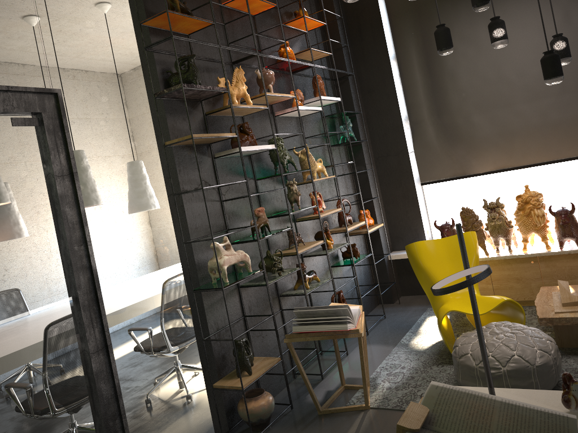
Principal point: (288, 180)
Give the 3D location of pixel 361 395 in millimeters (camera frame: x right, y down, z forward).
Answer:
(532, 1581, 3665)

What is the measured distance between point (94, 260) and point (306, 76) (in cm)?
324

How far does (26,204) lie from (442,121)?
174 inches

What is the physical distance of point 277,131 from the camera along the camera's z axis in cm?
467

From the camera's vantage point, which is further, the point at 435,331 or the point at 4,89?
the point at 435,331

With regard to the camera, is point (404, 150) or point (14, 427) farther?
point (404, 150)

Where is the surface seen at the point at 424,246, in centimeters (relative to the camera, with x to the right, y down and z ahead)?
(122, 60, 450)

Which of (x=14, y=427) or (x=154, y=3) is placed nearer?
(x=14, y=427)

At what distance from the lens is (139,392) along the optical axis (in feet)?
9.77

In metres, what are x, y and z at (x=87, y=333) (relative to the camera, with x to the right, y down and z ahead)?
(-1.11, 0.84, 2.75)

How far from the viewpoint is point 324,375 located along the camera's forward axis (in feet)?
13.8

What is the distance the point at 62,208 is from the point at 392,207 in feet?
13.7

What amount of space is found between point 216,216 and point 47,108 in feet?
4.66

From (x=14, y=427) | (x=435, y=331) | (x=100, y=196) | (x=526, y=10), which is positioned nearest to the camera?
(x=14, y=427)

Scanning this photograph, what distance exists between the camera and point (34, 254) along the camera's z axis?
260 centimetres

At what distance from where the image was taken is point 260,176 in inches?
170

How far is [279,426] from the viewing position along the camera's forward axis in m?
3.47

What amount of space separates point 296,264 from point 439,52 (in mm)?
26527

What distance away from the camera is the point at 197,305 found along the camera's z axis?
3496 mm

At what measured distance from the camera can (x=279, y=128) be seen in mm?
4712

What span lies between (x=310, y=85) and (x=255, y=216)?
1.99 meters

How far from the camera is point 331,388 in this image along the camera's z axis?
3.91m

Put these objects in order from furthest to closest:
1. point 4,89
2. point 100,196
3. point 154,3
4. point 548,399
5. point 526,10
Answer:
1. point 526,10
2. point 154,3
3. point 100,196
4. point 4,89
5. point 548,399
